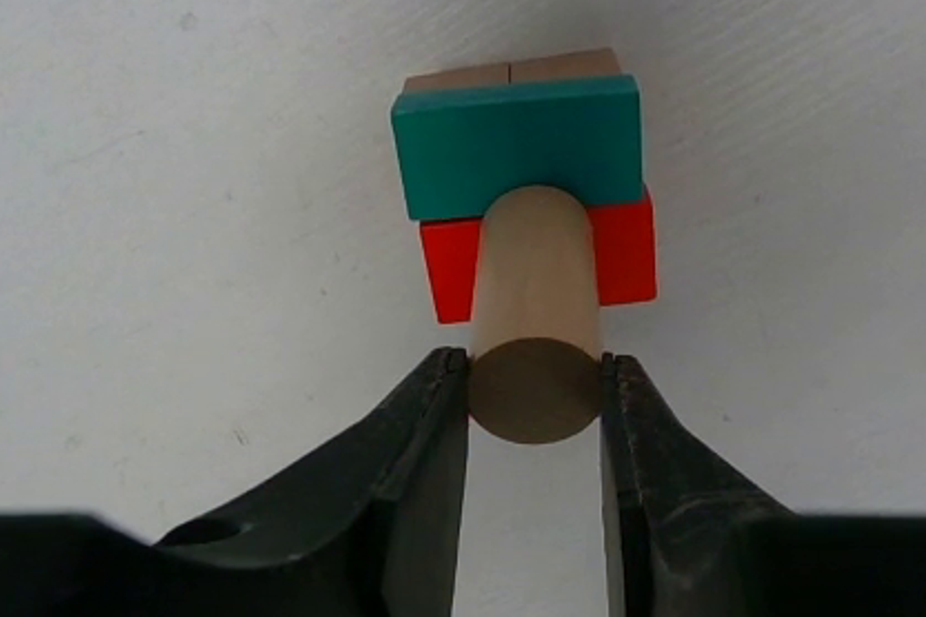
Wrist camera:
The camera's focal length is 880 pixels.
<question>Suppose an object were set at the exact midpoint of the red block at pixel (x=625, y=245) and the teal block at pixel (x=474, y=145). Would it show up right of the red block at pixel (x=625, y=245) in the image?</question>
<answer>no</answer>
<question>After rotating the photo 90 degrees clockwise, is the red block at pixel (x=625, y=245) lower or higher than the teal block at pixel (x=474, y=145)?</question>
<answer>lower</answer>
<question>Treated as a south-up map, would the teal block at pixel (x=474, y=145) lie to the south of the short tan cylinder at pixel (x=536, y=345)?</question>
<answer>yes</answer>
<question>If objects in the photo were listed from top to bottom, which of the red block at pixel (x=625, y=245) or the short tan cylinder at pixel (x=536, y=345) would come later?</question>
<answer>the short tan cylinder</answer>
